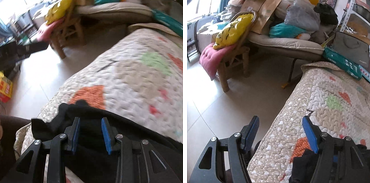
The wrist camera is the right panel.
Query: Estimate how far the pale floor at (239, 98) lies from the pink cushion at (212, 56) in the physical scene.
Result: 38.5 centimeters
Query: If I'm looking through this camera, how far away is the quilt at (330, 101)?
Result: 30.1 centimeters
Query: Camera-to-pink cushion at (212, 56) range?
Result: 41.1 centimeters
